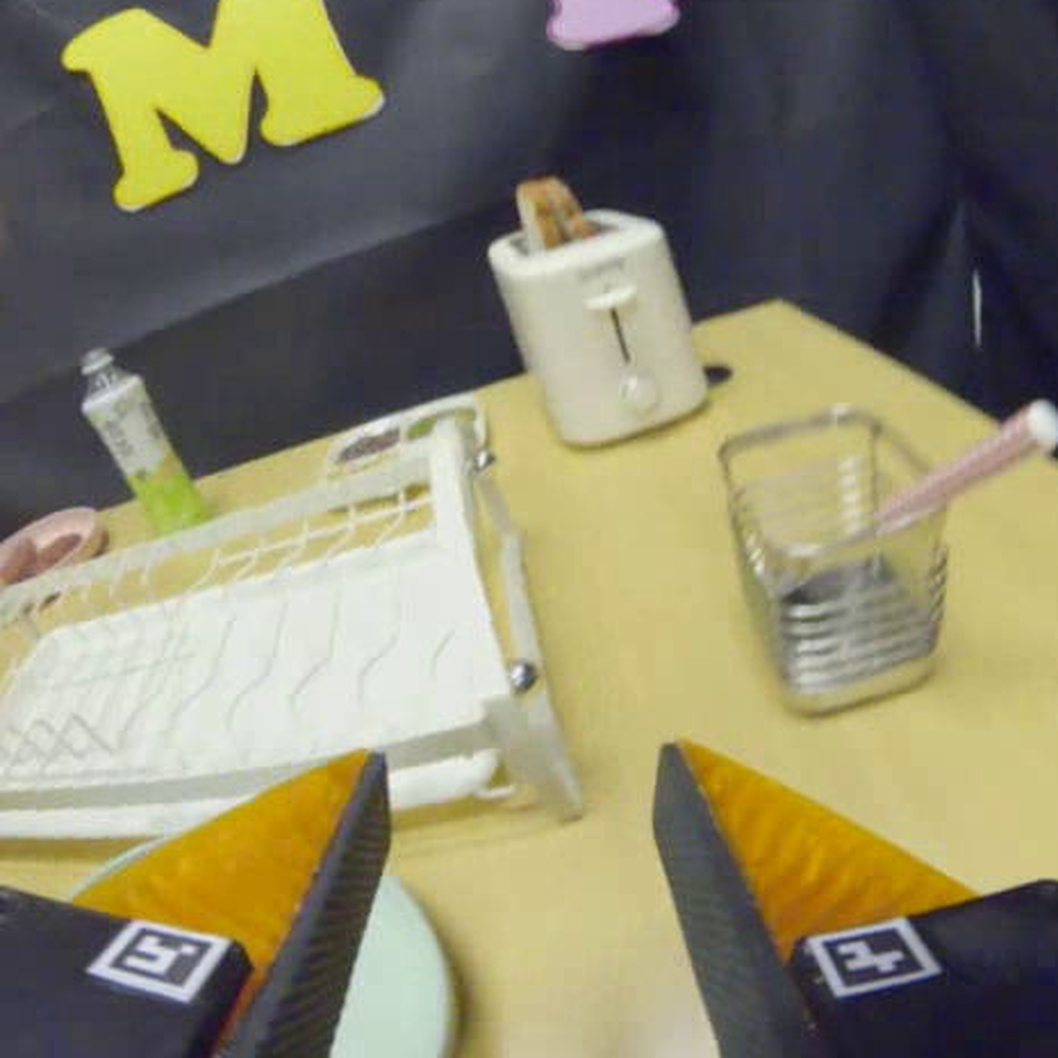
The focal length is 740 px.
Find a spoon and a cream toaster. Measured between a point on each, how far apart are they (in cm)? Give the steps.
Spoon: at (970, 469), depth ≈ 19.9 cm
Cream toaster: at (601, 321), depth ≈ 51.4 cm
Offset in the image plane ≈ 15.1 cm
Depth offset = 51.4 − 19.9 = 31.5 cm
Distance = √(offset in the image plane² + depth offset²) = √(15.1² + 31.5²) = 34.9 cm
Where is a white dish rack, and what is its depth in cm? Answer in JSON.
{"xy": [237, 674], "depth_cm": 39.3}
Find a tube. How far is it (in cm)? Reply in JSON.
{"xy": [137, 444], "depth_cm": 59.6}
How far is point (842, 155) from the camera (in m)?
0.80
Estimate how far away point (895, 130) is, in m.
0.77
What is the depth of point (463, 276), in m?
0.84
